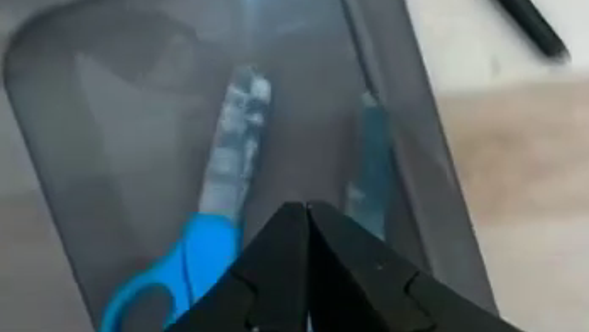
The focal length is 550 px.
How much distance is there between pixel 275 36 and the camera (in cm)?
17.9

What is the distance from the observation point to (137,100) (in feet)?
0.602

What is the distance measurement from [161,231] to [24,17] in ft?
0.289

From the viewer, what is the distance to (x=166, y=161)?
7.37 inches

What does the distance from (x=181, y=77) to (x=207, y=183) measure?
37mm

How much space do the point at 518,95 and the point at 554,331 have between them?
8.2 cm

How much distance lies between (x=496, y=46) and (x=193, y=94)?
100 millimetres

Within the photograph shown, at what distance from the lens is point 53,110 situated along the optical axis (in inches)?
7.26

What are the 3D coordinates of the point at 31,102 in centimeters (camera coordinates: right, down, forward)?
(-9.2, -2.2, 18.5)

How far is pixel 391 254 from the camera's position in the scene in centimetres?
8.3

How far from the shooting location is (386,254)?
82mm

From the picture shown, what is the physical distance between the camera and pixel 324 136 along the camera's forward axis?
184 mm

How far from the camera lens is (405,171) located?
0.186m

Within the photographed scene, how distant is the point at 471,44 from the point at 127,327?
0.153 metres

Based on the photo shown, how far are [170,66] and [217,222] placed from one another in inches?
2.15

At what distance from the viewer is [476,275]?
192mm

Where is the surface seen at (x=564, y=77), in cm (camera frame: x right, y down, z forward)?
(8.6, -2.9, 17.9)

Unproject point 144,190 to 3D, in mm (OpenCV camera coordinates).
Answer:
(-53, 8, 189)
